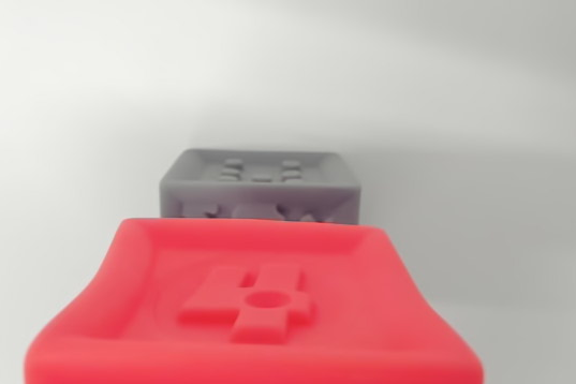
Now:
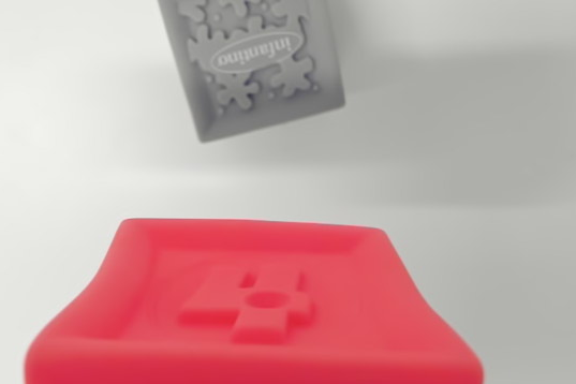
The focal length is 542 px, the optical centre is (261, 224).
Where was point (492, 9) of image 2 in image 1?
[528, 254]
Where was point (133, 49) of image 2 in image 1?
[121, 188]
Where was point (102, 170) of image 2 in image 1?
[48, 303]
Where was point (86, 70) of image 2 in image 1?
[59, 195]
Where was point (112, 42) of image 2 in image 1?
[98, 174]
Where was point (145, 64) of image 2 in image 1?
[130, 207]
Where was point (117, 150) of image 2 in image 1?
[72, 288]
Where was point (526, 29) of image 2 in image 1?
[557, 283]
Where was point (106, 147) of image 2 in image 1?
[60, 281]
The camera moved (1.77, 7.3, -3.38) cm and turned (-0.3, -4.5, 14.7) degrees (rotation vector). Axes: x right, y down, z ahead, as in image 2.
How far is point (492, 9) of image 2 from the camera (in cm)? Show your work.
Match in image 1: (528, 254)
Lens distortion: small
Without the rotation = (528, 254) rotated by (0.3, 4.5, -14.7) degrees = (581, 175)
Parallax in y = 175 - 9 = 166 px
Pixels from centre = 175 - 224 = -49 px
Depth = (focal length · move down - pixels from centre · move ahead) / parallax = (542 · 7.3 - (-49) · (-3.38)) / 166 = (3956.6 - 165.62) / 166 = 3790.98 / 166 = 22.8 cm
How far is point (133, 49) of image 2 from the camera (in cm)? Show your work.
Match in image 1: (121, 188)
Lens distortion: small
Without the rotation = (121, 188) rotated by (0.3, 4.5, -14.7) degrees = (160, 217)
Parallax in y = 217 - 49 = 168 px
Pixels from centre = 217 - 224 = -7 px
Depth = (focal length · move down - pixels from centre · move ahead) / parallax = (542 · 7.3 - (-7) · (-3.38)) / 168 = (3956.6 - 23.66) / 168 = 3932.94 / 168 = 23.4 cm
